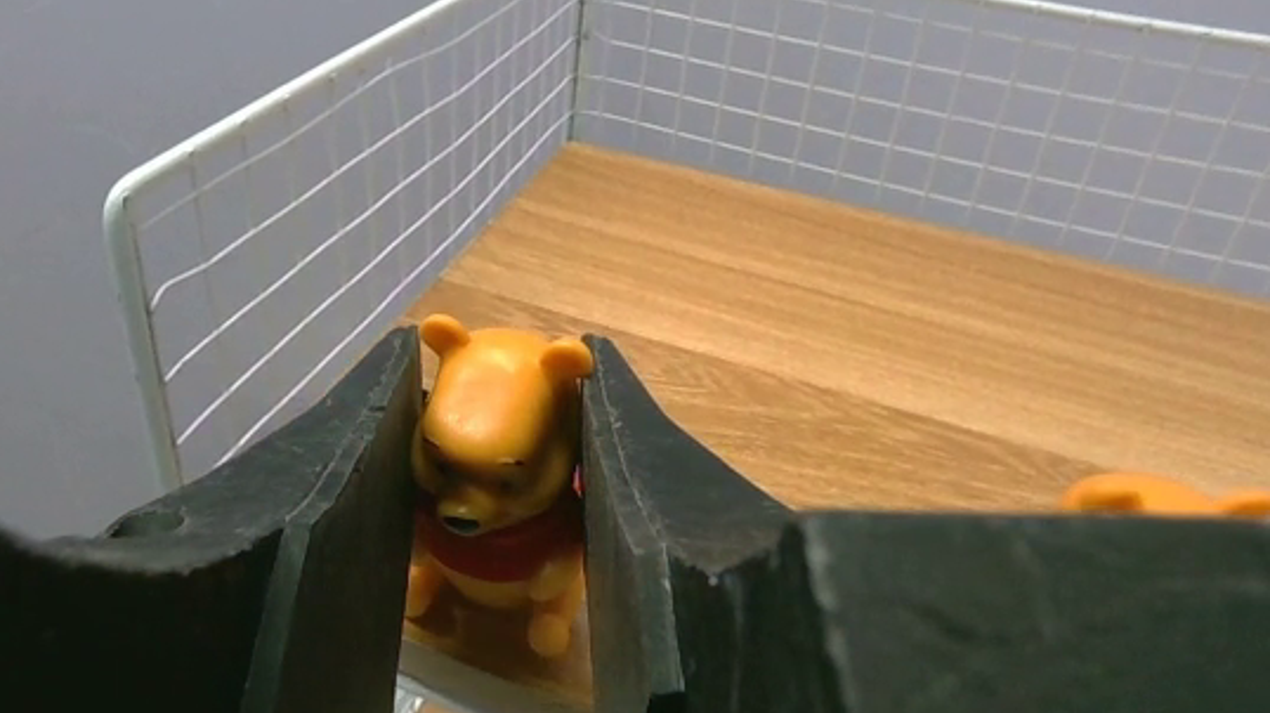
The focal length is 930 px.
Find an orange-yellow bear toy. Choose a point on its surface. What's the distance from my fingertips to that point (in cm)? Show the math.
Where the fingertips would meet: at (498, 356), depth ≈ 14.9 cm
Orange-yellow bear toy: at (496, 440), depth ≈ 11.7 cm
Ahead = object depth − fingertip depth = 11.7 − 14.9 = -3.2 cm
Right of the fingertips ≈ 0.1 cm
Down from the fingertips ≈ 0.7 cm
Distance = √(ahead² + right² + down²) = √((-3.2)² + 0.1² + 0.7²) = 3.3 cm
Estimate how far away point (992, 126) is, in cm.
46.3
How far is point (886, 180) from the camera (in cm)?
54.1
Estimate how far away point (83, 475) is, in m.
0.539
